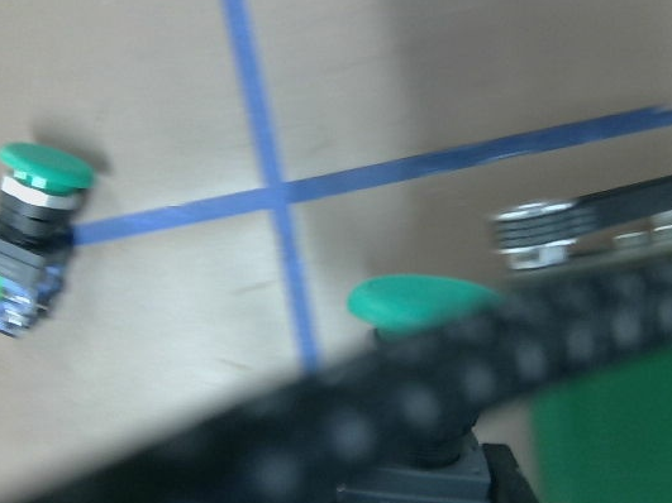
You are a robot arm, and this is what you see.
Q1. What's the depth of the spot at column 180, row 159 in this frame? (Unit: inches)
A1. Approximately 10.8 in.

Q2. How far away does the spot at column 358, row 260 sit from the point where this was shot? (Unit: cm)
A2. Its depth is about 27.8 cm.

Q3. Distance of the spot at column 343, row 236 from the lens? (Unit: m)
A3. The depth is 0.277 m.

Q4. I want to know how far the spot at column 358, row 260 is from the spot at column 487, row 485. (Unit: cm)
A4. Looks like 15.8 cm.

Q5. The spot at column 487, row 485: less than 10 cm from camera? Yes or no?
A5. no

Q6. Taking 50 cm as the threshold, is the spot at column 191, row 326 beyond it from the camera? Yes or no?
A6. no

